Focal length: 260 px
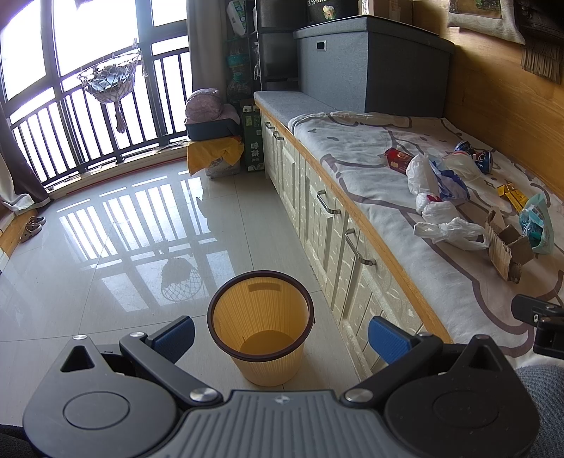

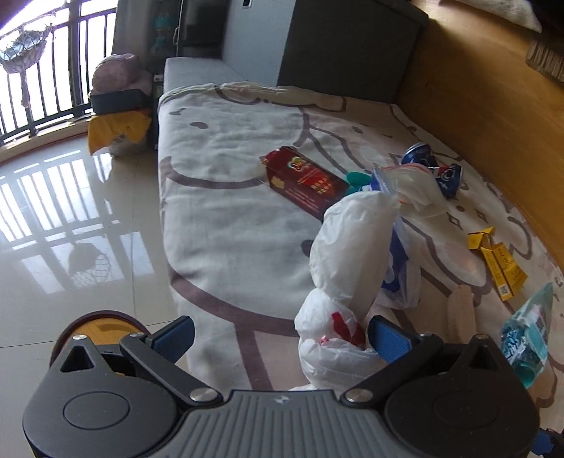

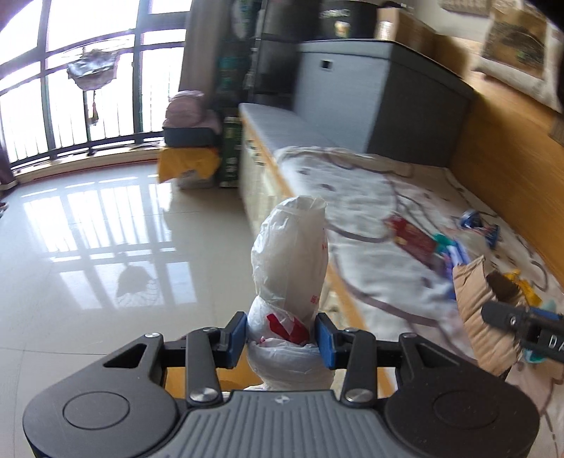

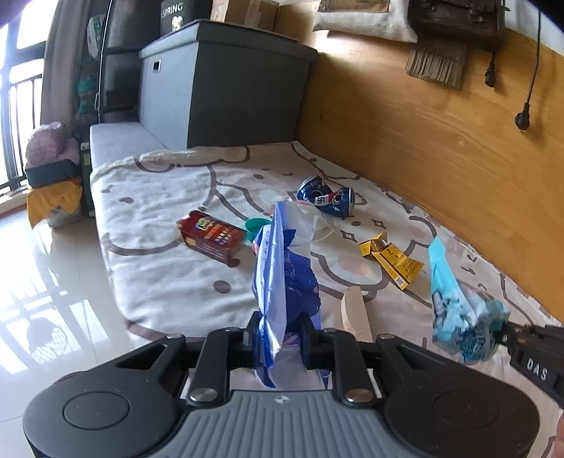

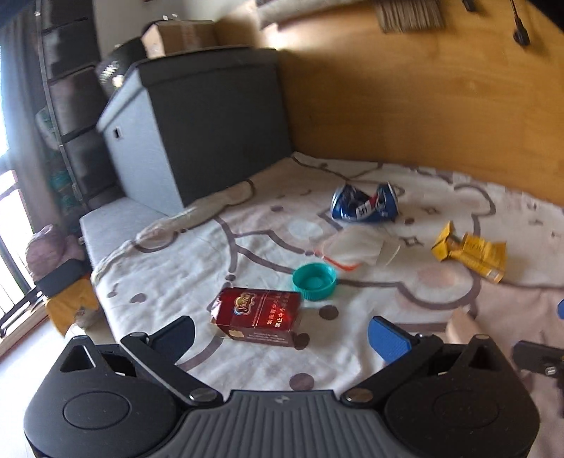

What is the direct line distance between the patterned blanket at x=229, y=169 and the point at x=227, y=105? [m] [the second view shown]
Approximately 0.22m.
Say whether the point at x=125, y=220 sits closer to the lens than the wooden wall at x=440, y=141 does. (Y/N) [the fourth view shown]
Y.
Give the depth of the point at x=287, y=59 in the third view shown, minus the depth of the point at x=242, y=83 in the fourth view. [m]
0.47m.
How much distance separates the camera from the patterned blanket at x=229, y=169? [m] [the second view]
Approximately 0.27m.
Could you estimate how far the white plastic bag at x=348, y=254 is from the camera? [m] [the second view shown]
Approximately 0.13m.
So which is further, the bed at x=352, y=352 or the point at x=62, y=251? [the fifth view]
The point at x=62, y=251.
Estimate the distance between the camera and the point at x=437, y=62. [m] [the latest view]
Approximately 0.33m.
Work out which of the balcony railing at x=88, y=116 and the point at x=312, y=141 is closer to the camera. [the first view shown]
The point at x=312, y=141.
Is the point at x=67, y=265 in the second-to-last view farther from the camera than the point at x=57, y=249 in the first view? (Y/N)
N.
